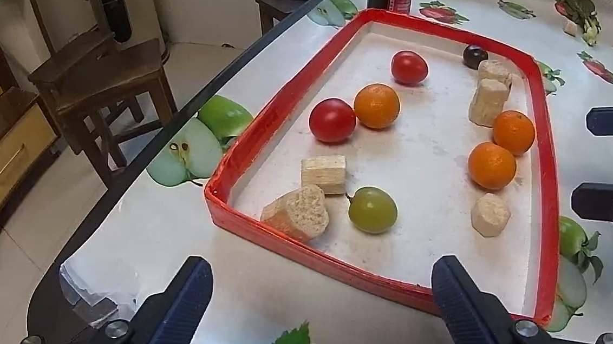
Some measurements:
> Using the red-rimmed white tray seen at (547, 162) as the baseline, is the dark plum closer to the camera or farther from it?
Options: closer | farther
farther
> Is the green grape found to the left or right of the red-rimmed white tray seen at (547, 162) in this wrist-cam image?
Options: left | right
left
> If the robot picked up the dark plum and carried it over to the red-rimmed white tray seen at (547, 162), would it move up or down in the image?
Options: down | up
down
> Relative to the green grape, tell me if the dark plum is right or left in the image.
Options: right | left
right
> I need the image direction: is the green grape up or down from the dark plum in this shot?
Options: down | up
down
